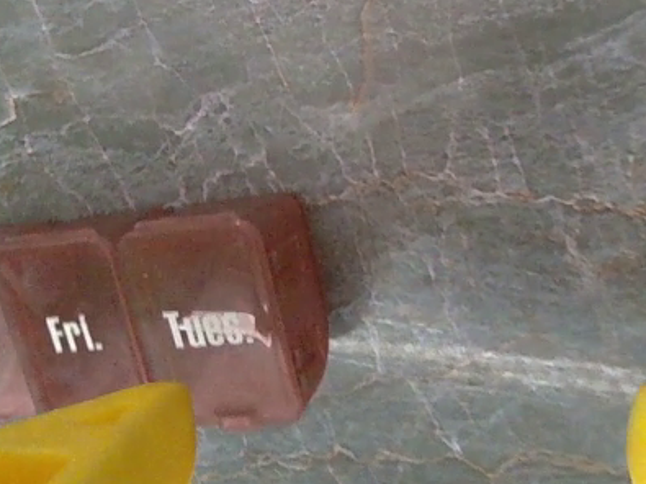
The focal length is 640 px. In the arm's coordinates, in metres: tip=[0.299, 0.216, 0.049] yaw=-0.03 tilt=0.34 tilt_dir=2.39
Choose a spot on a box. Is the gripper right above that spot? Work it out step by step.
Box: at (94, 327)
Spot straight below the gripper: (456, 317)
Error right in the picture ~ -0.063 m
Error up in the picture ~ 0.002 m
Picture right, in the arm's axes = (cos(yaw), sin(yaw)) = (cos(-0.03), sin(-0.03)) = (1.000, -0.030)
Picture up, in the arm's axes = (-sin(yaw), cos(yaw)) = (0.030, 1.000)
Move = error right * picture right + error up * picture up = -0.063 * (1.000, -0.030) + 0.002 * (0.030, 1.000) = (-0.063, 0.004) m
Goal = tip + move = (0.299, 0.216) + (-0.063, 0.004) = (0.236, 0.220) m
Length of the move = sqrt((-0.063)**2 + 0.004**2) = 0.063 m
Lined up (within 0.02 m)? 0.063 >= 0.02, so no
